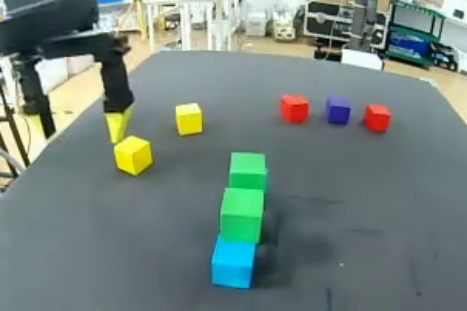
Hey, how wide's the green cube located at <242, 205>?
A: 0.03 meters
B: 0.06 meters
A
What depth does the camera see the end yellow cube located at <188, 113> at?
A: 0.70 meters
B: 0.14 meters
C: 0.41 meters
D: 0.24 meters
C
What's the distance between the end yellow cube located at <188, 113> and the green cube located at <242, 205>?
A: 0.47 meters
B: 0.22 meters
B
Can you tell how far the green cube located at <242, 205> is from the camera?
A: 0.12 meters
B: 0.17 meters
C: 0.08 meters
D: 0.24 meters
D
